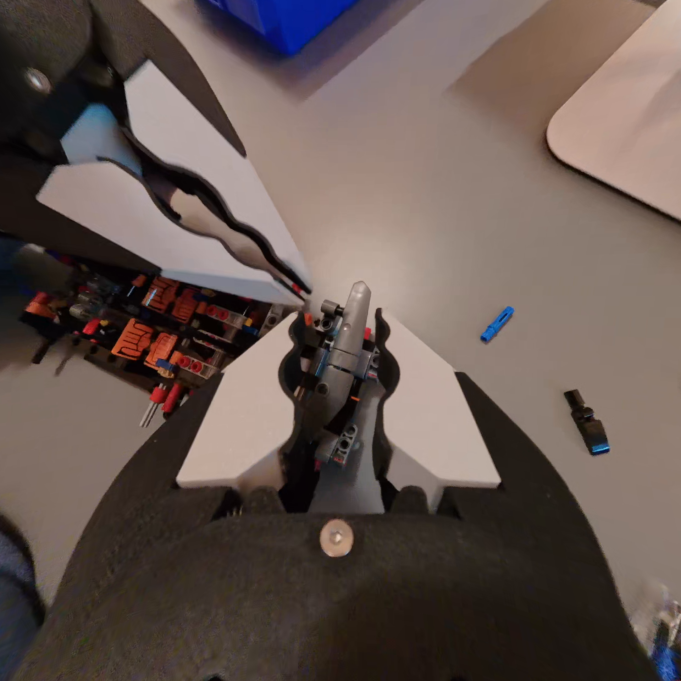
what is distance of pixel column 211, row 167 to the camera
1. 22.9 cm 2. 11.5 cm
2.
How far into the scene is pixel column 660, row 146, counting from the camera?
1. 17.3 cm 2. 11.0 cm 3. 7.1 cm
1.
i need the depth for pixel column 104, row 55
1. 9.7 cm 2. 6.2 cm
1.
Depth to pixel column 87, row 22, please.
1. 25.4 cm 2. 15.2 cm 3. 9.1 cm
3.
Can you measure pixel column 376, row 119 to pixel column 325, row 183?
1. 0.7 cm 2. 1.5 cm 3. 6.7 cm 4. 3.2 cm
3.
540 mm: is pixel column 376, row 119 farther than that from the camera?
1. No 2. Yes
1.
